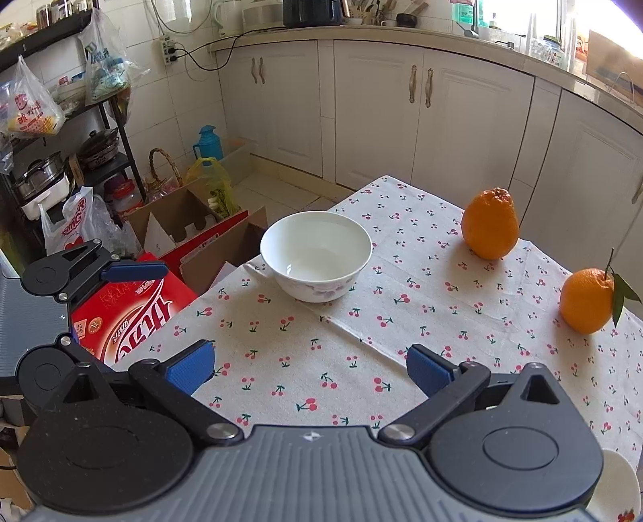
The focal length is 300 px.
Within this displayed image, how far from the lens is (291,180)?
61.81 inches

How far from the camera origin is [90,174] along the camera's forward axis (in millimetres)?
1030

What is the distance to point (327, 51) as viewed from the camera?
938 mm

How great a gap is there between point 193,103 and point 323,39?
878mm

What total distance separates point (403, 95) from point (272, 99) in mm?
706

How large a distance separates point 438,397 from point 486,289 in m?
0.303

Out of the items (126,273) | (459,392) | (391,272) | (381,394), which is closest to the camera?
(459,392)

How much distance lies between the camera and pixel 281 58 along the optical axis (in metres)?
1.090

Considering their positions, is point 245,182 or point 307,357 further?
point 245,182

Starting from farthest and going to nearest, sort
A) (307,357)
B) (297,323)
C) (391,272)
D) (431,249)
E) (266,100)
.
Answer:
(266,100) > (431,249) > (391,272) > (297,323) > (307,357)

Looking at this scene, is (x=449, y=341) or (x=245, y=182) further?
(x=245, y=182)

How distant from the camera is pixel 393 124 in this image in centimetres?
98.2

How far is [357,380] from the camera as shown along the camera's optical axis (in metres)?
0.254

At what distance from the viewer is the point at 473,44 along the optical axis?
56.9cm

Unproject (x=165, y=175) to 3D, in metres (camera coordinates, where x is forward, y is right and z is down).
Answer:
(1.465, -0.811, -0.563)

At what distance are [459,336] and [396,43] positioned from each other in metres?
0.970

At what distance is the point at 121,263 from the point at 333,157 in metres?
1.230

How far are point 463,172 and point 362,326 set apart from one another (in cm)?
88.0

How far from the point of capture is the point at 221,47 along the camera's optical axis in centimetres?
120.5

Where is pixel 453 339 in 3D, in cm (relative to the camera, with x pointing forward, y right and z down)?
(27.6, 14.4, 6.4)

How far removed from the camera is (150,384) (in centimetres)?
7.4

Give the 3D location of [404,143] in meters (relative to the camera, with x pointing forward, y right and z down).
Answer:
(1.001, 0.348, -0.494)

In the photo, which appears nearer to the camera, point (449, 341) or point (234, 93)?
point (449, 341)
